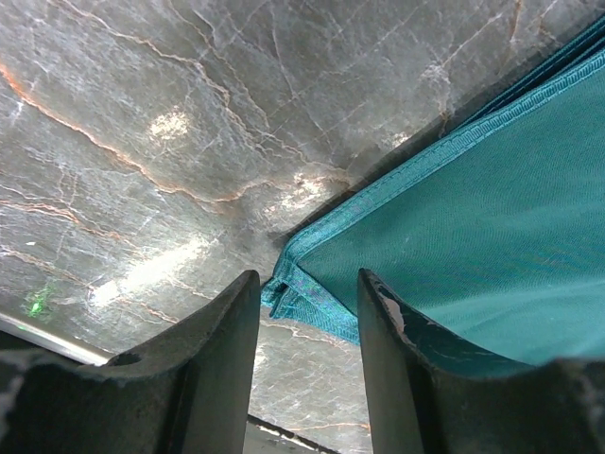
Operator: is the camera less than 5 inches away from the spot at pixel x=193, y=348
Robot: Yes
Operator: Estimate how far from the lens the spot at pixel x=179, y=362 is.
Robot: 2.8 inches
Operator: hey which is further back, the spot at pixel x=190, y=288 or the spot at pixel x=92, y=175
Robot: The spot at pixel x=190, y=288
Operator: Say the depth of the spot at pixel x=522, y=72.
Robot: 4.3 inches
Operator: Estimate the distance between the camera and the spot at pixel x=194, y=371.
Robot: 2.7 inches
